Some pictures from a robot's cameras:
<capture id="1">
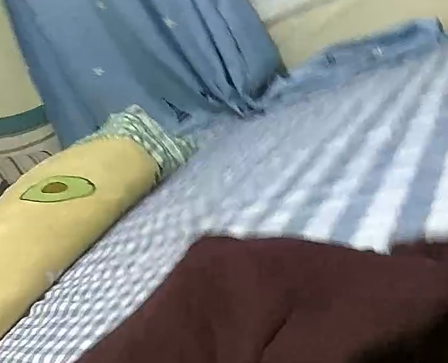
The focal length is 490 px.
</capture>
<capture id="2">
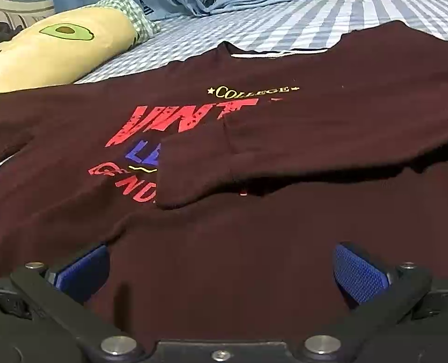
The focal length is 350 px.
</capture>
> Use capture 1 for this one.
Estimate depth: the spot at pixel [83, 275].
736 millimeters.
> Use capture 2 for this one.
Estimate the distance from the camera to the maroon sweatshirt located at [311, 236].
170 millimeters.
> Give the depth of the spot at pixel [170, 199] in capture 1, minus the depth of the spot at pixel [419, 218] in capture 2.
733 millimeters.
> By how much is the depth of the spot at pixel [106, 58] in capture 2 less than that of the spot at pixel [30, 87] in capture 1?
957 millimeters.
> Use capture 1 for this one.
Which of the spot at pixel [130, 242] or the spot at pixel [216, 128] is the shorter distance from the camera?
The spot at pixel [130, 242].
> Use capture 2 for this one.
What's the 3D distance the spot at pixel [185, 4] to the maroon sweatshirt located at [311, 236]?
1347 millimeters.
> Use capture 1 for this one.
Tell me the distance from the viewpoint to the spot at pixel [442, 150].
489 millimeters.
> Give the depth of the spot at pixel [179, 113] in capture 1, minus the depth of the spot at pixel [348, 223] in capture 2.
1507 millimeters.
